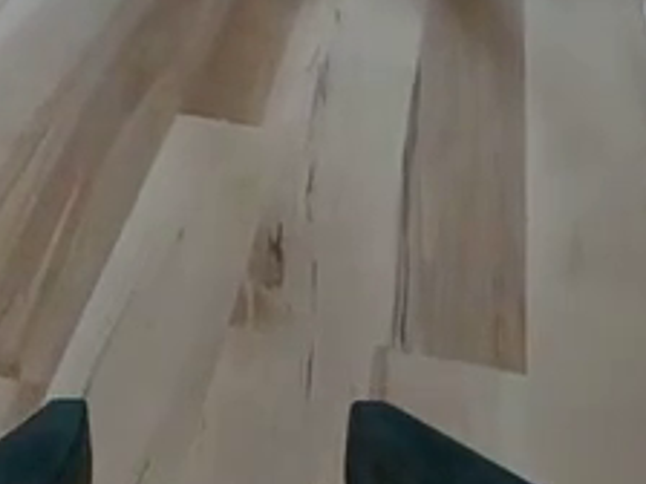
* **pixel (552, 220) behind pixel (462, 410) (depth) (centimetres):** 6.9
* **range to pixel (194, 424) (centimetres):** 25.1
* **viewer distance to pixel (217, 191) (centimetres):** 32.8
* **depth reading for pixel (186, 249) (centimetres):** 30.4
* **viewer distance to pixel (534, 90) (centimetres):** 40.0
